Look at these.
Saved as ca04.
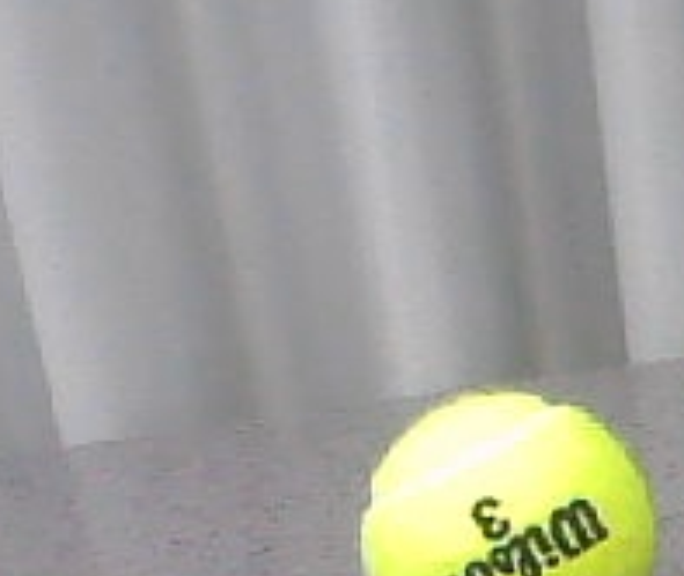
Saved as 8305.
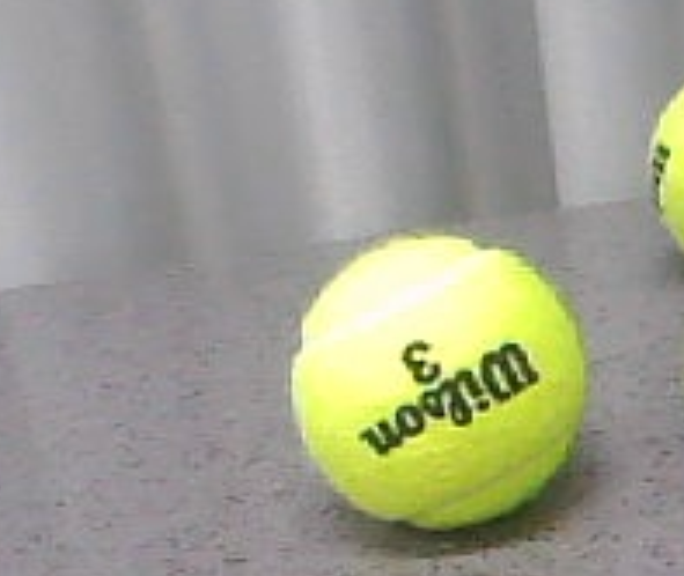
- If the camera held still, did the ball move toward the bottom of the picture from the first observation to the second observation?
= no
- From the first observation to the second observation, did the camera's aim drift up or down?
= down
